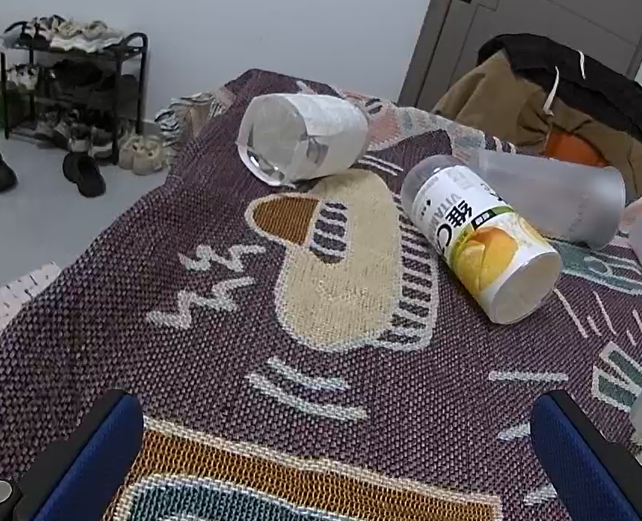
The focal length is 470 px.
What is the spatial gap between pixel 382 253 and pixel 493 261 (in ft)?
0.270

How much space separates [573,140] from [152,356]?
1106mm

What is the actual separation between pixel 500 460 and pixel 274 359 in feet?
0.412

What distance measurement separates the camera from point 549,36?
1447mm

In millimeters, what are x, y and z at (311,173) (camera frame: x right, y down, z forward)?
(-8, -69, 365)

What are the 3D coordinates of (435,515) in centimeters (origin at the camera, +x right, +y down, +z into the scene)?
(4.9, 11.1, 17.7)

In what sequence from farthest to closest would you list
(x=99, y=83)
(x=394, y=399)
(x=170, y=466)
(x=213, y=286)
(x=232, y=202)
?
(x=99, y=83) > (x=232, y=202) > (x=213, y=286) > (x=394, y=399) > (x=170, y=466)

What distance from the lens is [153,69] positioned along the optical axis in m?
1.690

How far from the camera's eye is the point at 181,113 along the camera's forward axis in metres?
0.460

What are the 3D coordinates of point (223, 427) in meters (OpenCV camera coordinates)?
(-0.043, 0.073, 0.191)

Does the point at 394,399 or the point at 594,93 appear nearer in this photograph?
the point at 394,399

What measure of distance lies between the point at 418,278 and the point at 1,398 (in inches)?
10.17

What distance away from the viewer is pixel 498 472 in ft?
0.655

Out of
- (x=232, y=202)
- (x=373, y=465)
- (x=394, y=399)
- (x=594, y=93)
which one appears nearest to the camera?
(x=373, y=465)

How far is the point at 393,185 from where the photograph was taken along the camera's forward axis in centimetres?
41.6

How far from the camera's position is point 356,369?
0.770 feet

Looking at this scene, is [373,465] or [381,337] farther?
[381,337]

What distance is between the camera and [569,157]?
1009mm

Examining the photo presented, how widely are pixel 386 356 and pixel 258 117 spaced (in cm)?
20.8

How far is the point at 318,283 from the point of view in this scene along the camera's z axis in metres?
0.284

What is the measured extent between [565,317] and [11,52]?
209.3 cm

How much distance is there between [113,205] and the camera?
4.973 feet

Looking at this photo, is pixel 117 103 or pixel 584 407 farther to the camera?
pixel 117 103
